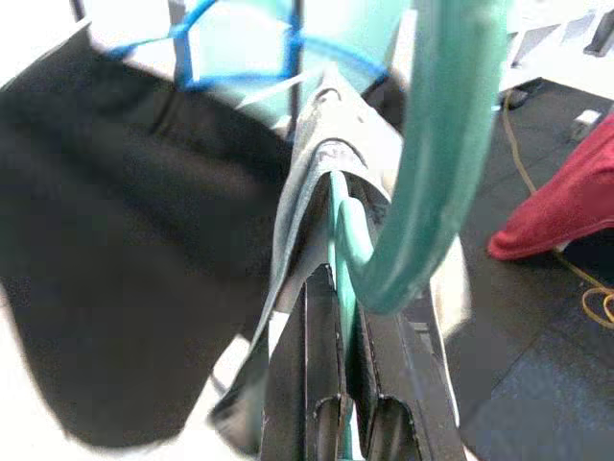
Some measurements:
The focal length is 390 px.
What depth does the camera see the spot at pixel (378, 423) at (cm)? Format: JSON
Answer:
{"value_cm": 6.7}
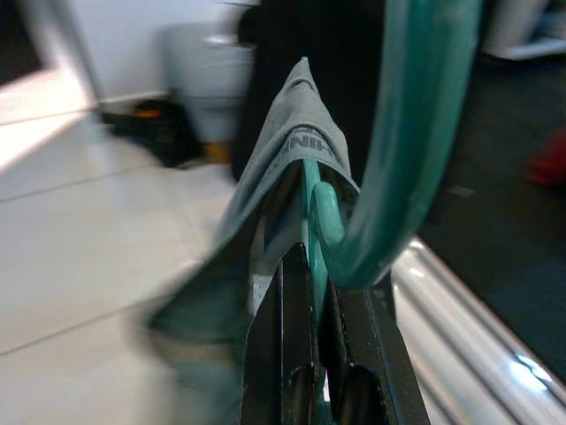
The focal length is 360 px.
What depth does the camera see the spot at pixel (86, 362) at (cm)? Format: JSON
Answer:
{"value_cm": 80.1}
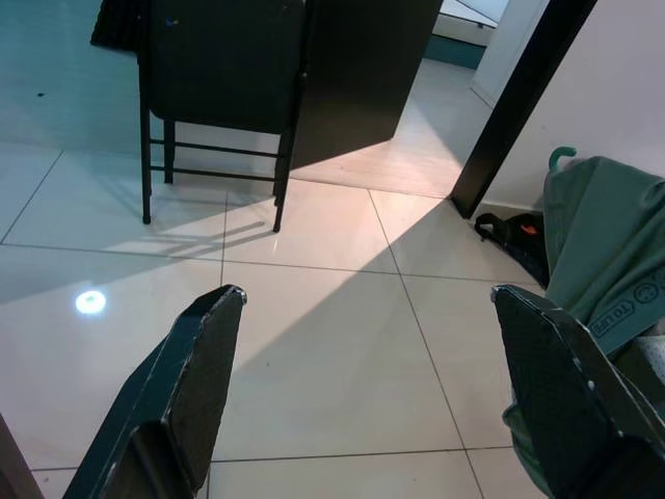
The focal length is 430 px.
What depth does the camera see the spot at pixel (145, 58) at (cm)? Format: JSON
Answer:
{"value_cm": 94.1}
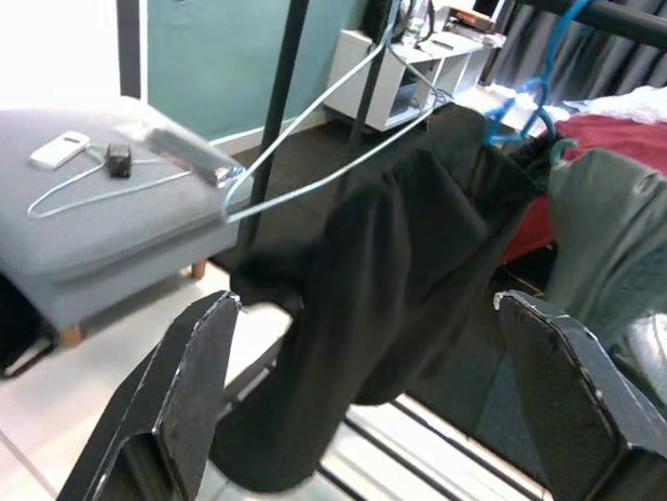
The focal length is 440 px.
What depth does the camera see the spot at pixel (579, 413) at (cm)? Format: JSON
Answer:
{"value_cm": 7.5}
